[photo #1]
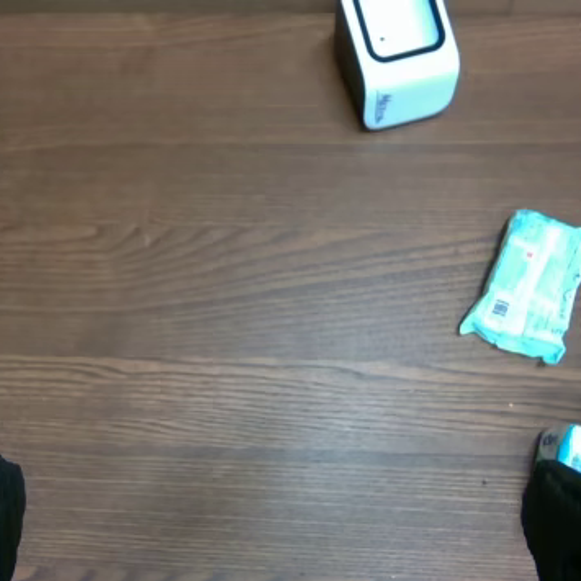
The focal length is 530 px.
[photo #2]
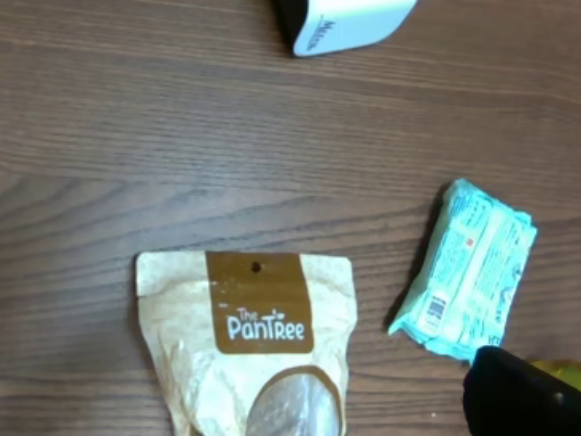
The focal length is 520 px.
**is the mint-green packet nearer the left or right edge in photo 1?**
right

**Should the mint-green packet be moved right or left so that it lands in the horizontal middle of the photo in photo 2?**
left

